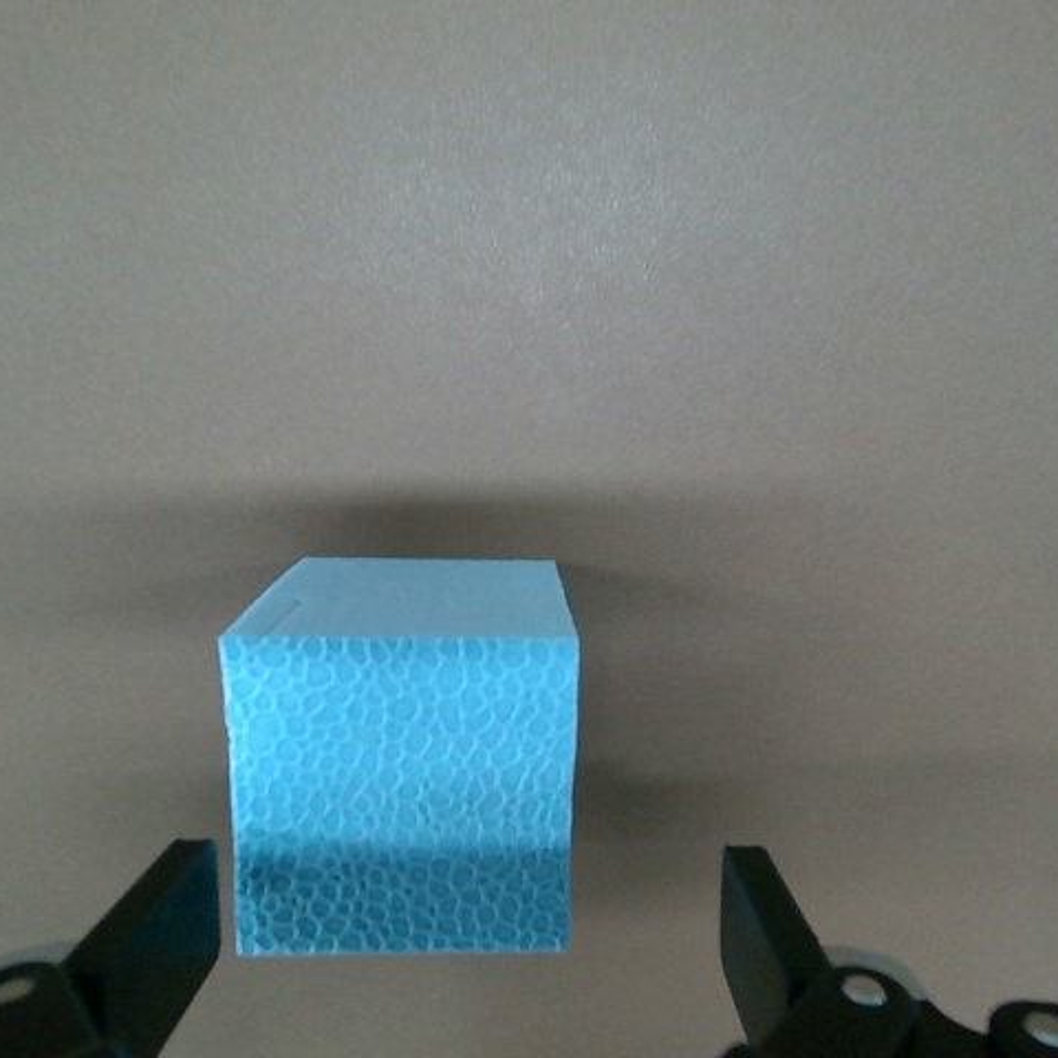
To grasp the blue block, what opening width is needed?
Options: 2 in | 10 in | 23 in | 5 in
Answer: 2 in
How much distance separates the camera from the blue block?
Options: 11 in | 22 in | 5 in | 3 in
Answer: 5 in
